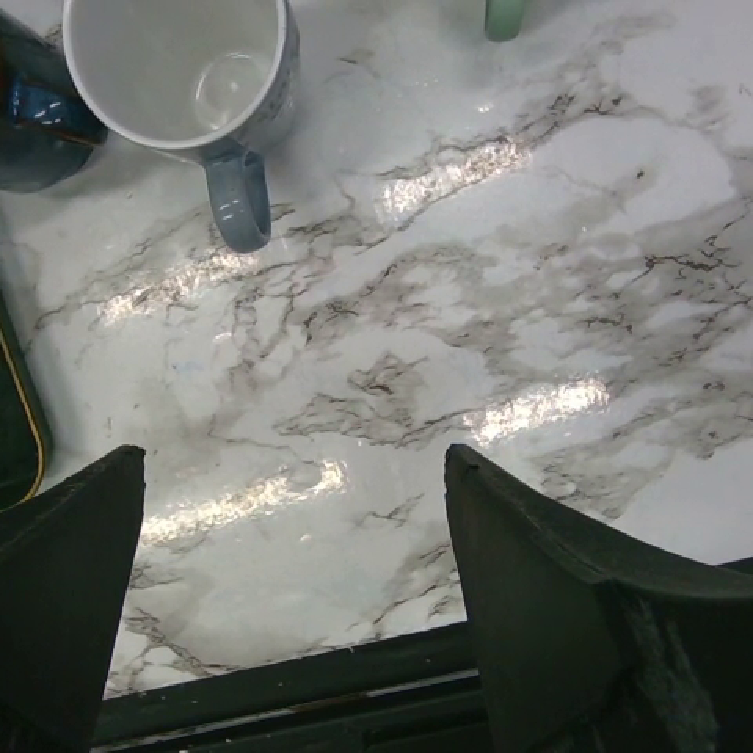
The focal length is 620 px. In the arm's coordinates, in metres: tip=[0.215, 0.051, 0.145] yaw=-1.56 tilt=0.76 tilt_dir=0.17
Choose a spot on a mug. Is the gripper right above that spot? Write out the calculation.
Mug: pixel (190, 79)
Where the gripper would land: (349, 385)
Offset right in the picture ≈ -0.068 m
Offset up in the picture ≈ 0.135 m
Picture right, in the arm's axes = (cos(yaw), sin(yaw)) = (cos(-1.56), sin(-1.56)) = (0.011, -1.000)
Picture up, in the arm's axes = (-sin(yaw), cos(yaw)) = (1.000, 0.011)
Move = offset right × picture right + offset up × picture up = -0.068 × (0.011, -1.000) + 0.135 × (1.000, 0.011) = (0.134, 0.069) m
Target = tip + move = (0.215, 0.051) + (0.134, 0.069) = (0.349, 0.120) m
Distance to move = √(0.134² + 0.069²) = 0.151 m
Lined up (within 0.02 m)? 0.151 ≥ 0.02, so no
